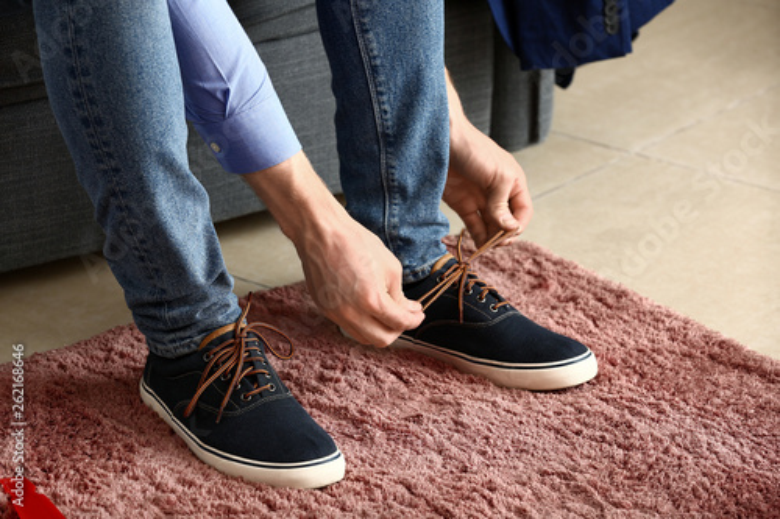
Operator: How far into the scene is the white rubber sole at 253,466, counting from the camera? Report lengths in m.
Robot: 1.533 metres.
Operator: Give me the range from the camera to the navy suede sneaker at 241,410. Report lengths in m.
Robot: 1.571 metres.
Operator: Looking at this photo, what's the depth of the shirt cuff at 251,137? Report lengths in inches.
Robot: 60.9 inches.
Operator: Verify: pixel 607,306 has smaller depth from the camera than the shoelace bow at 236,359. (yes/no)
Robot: No.
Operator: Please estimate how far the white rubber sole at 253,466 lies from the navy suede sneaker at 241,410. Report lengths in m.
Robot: 0.070 metres.
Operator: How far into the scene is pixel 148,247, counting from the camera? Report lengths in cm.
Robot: 151.7 centimetres.
